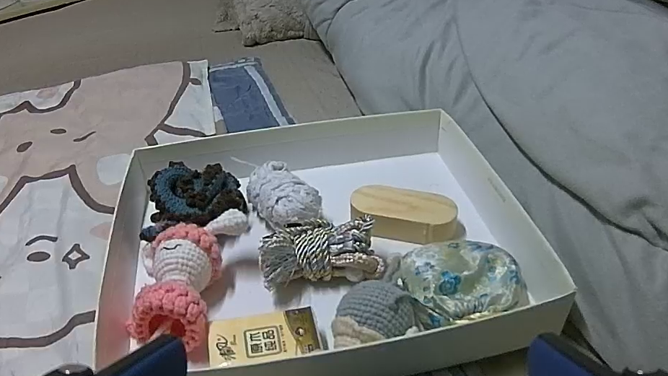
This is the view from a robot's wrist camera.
Q: From the viewpoint of someone standing in front of the camera but facing toward the lens, on which side, left or right, does the pink crochet doll sit relative to the grey yarn ball?
A: Right.
Q: If you trim the photo inward from its left edge, which gets cut off first, the yellow card at pixel <265, 340> or the floral pouch?
A: The yellow card.
Q: Which side of the floral pouch, left or right from the camera's view, is farther from the grey yarn ball for a hand to reach in?
A: Right.
Q: Should the camera pan left to bring the pink crochet doll to the centre of the shot?
A: Yes.
